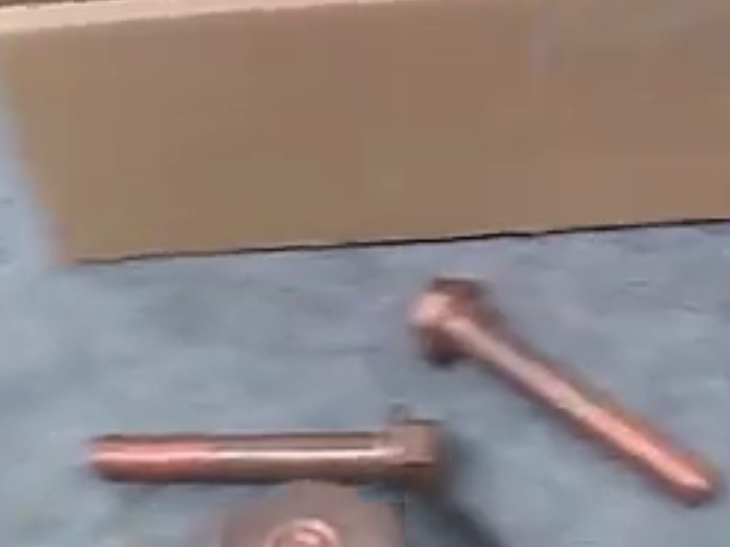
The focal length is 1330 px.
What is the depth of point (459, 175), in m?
0.297
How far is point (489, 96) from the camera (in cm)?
27.9
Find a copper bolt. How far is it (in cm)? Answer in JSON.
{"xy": [459, 323], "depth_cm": 28.7}
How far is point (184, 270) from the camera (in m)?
0.323
